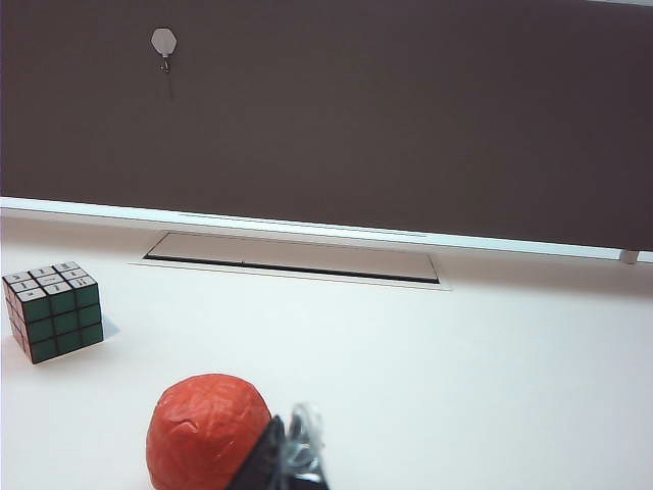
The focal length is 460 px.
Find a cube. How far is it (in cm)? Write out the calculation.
Location: (53, 300)
Edges: (45, 267), (65, 354)
Span in the image = √((65 - 45)² + (354 - 267)²) = 89 px
Physical span ≈ 7.7 cm
Depth = focal length · physical span / span in the image = 460 · 7.7 / 89 = 39.8 cm
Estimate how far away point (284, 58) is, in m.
0.594
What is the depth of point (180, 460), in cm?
24.2
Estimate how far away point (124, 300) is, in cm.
47.9
